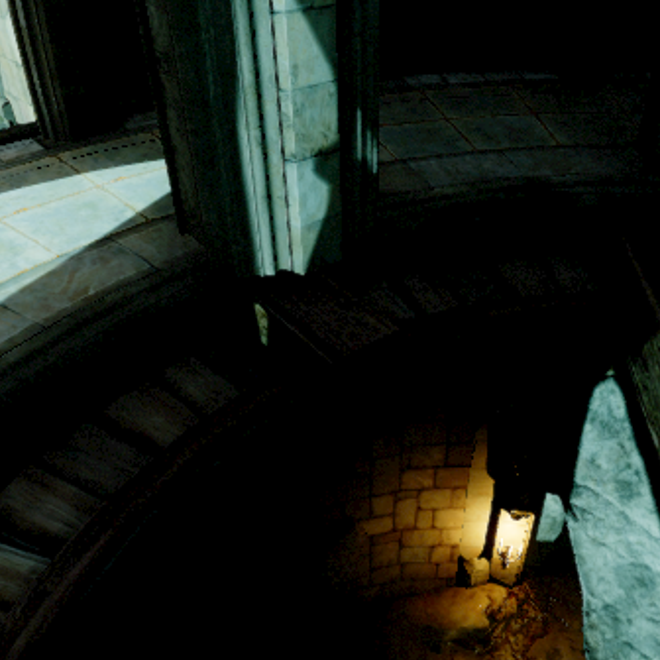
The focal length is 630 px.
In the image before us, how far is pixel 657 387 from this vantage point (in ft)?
12.4

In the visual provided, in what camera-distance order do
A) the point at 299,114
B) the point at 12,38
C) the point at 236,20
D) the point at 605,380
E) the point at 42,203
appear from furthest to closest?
1. the point at 12,38
2. the point at 605,380
3. the point at 42,203
4. the point at 299,114
5. the point at 236,20

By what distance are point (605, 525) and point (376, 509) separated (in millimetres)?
6402

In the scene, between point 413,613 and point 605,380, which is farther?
point 413,613

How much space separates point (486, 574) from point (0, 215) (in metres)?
10.4

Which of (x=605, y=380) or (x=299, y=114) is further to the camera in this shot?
(x=605, y=380)

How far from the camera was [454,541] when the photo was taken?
11.4 metres

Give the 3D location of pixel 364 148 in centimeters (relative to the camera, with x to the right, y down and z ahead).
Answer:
(22, -118, 408)

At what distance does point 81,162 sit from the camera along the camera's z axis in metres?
5.70

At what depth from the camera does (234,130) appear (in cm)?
348

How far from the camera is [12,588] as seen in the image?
2.81m

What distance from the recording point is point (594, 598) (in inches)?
173

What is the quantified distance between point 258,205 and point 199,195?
0.35 m

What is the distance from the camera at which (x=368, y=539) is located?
11138mm

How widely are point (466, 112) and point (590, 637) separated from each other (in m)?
4.79

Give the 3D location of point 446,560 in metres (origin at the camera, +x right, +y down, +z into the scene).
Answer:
(2.16, 4.27, 11.76)

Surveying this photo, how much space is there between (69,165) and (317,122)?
10.2ft

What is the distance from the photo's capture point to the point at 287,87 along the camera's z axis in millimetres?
3346

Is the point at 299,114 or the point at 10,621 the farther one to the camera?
the point at 299,114

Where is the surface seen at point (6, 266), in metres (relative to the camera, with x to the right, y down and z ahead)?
(-2.16, -0.43, 4.14)

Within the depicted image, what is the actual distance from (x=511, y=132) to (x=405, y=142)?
1.01 meters

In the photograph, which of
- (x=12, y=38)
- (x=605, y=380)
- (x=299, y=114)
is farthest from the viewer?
(x=12, y=38)

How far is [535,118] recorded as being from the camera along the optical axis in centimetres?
617
